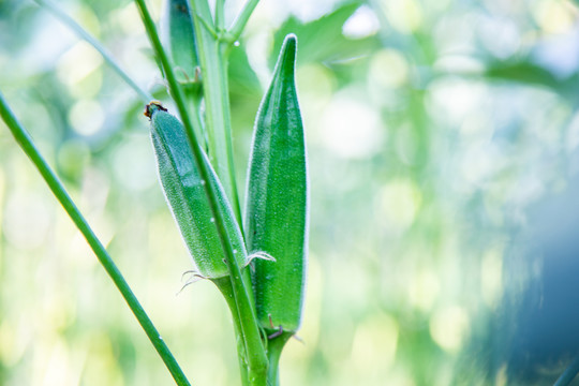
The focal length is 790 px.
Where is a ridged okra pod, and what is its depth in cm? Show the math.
Position in the image: (279, 199)
Edges: (277, 330), (287, 36)
Apparent span = sqrt((287 - 277)**2 + (330 - 36)**2) = 294 px
Actual span ~ 10.2 cm
Depth = focal length * actual span / apparent span = 790 * 10.2 / 294 = 27.4 cm
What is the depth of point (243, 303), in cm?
24.0
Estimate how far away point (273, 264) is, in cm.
26.6
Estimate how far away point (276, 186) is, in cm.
27.2
